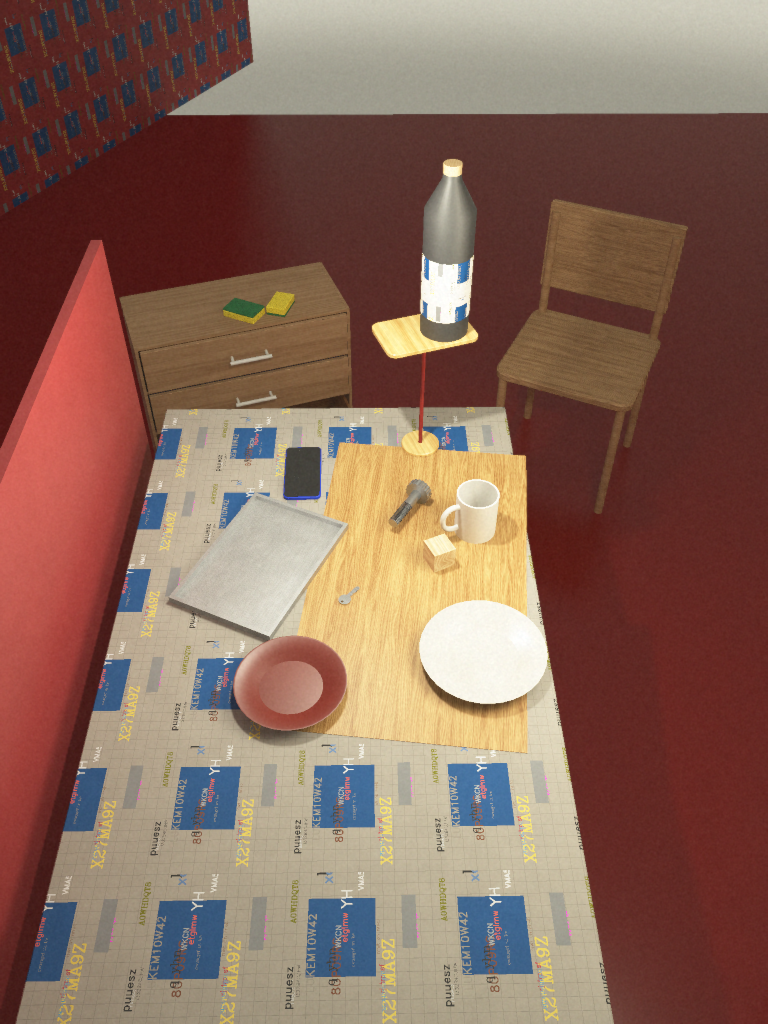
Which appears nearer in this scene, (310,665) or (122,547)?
(310,665)

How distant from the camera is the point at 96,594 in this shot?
1.643 m

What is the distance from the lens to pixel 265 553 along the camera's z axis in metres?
1.654

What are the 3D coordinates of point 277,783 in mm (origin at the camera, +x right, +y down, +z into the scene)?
(-155, 395, 1335)

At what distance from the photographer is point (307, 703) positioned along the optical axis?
1.427 m

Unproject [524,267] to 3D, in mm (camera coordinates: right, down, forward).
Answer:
(649, -1129, 4239)

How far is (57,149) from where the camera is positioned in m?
4.794

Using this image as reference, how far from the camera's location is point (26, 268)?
4219mm

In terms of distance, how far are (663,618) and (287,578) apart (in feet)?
5.074

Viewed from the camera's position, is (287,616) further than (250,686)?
Yes

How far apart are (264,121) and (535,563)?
3726 mm

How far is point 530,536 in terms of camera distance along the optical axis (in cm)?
300.8

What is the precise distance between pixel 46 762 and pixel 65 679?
5.53 inches

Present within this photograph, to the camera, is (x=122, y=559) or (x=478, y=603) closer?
(x=478, y=603)

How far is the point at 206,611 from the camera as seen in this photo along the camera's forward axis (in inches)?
60.84

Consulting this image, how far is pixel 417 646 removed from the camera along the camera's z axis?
4.956 feet

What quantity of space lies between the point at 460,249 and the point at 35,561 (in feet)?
2.750

